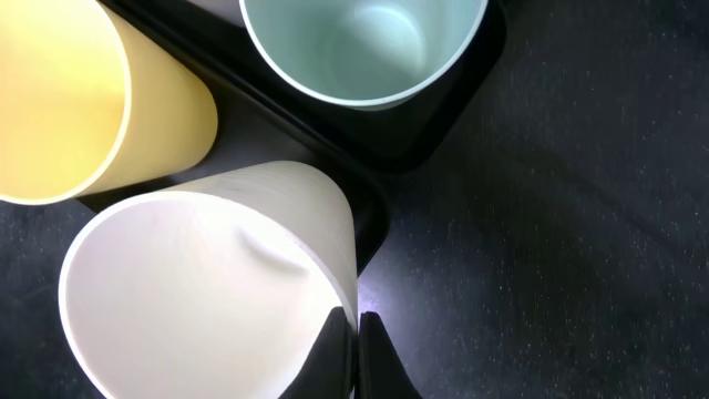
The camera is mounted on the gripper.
- What's the 3D distance point (91,38) to point (605,382)? (Unit: m) Tell me briefly.
- The direct distance between point (91,38) and point (605,382) works out to 0.317 metres.
- What's the 3D distance point (606,130) to point (682,376)? (Unit: m) Tell me briefly.
- The direct distance between point (606,130) and point (682,376) works out to 0.147 metres.
- What's the 3D distance point (119,289) to point (630,258)? (Unit: m) Tell me briefly.
- The direct distance between point (119,289) and point (630,258) works out to 0.239 metres.
